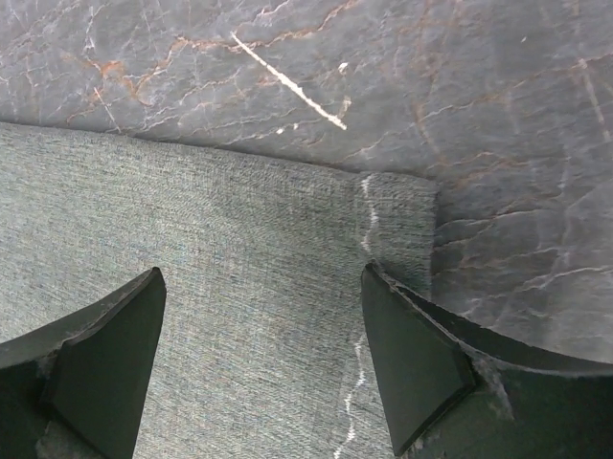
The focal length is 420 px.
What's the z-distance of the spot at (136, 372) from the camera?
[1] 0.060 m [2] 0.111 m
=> 2
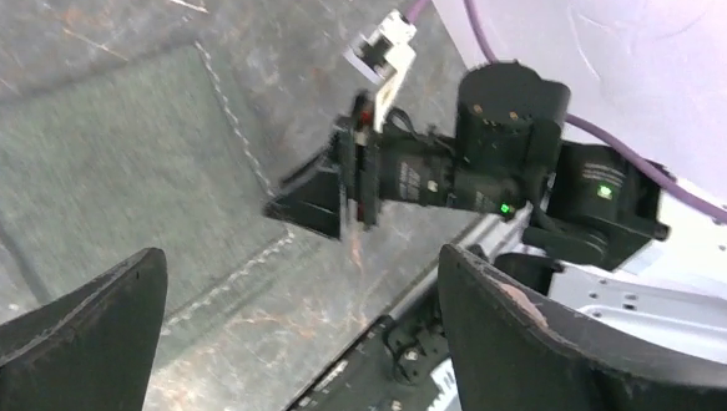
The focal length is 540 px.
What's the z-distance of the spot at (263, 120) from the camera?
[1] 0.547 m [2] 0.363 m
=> 1
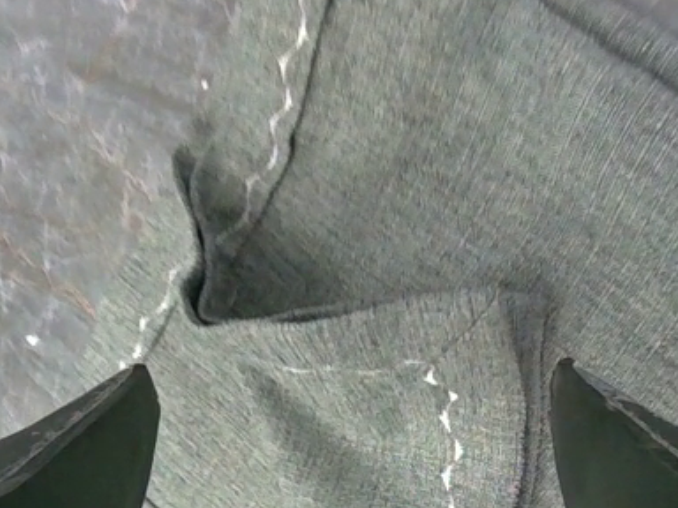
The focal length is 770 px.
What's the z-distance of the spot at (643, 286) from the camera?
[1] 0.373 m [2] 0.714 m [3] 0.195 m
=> 3
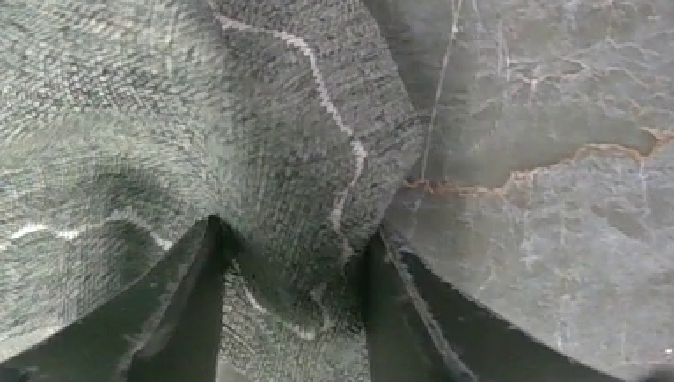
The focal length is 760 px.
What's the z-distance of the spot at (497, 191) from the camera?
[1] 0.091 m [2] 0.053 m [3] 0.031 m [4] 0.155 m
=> 4
